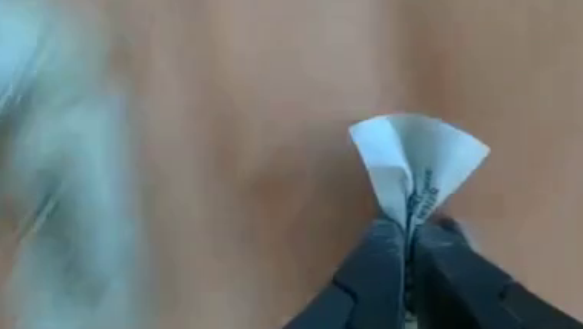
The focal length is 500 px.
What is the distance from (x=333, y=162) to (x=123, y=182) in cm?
4.6

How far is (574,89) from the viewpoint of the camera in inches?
3.52

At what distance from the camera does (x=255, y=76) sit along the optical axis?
10.4cm

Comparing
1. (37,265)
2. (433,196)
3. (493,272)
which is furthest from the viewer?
(37,265)

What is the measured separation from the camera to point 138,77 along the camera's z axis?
110mm

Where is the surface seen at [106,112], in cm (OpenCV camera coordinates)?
(-3.8, -1.1, 11.1)

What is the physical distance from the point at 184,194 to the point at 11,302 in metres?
0.053

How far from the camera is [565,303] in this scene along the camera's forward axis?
0.099m

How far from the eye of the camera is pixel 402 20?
95mm

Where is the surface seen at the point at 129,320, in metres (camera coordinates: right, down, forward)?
(-0.037, 0.036, 0.122)

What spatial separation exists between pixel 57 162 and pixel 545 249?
0.343 feet

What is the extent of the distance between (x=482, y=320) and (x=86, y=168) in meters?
0.087

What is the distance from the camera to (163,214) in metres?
0.116

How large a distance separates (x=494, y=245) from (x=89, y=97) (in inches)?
3.54

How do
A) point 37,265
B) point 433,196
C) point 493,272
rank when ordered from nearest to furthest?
point 493,272 < point 433,196 < point 37,265

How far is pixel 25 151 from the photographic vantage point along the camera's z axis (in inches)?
4.53

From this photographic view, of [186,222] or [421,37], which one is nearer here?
[421,37]

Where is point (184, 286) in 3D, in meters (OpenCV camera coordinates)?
(-0.024, 0.028, 0.118)

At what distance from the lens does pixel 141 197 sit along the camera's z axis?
0.116m

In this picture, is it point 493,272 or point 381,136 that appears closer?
point 493,272

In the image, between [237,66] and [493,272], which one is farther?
[237,66]

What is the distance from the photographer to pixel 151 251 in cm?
11.8

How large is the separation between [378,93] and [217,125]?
3.5cm
